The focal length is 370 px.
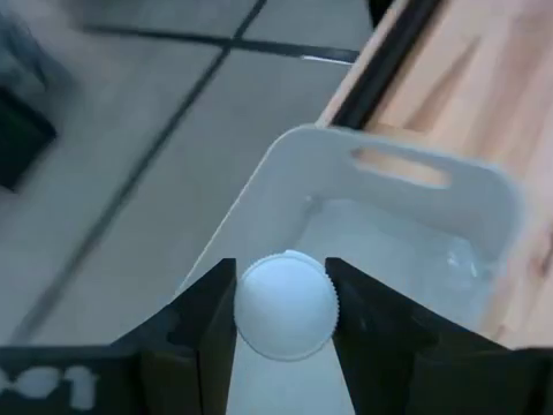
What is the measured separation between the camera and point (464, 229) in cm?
22.9

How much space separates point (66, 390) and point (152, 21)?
9.253ft

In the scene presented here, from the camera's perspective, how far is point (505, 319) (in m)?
0.218

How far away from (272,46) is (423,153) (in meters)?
1.756

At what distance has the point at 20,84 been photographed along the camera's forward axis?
94.19 inches

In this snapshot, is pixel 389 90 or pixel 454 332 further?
pixel 389 90

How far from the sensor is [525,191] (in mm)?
249

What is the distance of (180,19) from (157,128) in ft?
2.979

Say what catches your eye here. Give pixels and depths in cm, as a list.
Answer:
- white-capped pill bottle (283, 307): 8.8 cm

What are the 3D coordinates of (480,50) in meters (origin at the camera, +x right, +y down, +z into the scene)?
(0.168, -0.130, 0.319)

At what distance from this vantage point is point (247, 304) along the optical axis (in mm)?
88

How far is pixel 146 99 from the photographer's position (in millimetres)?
1999

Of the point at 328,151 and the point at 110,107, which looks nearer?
the point at 328,151

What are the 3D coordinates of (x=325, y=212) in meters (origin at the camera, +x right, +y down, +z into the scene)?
(0.037, 0.004, 0.289)

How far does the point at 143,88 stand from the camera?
81.76 inches

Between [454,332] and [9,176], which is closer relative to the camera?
[454,332]

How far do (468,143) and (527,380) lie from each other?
0.276m

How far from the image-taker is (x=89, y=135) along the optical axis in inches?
81.41
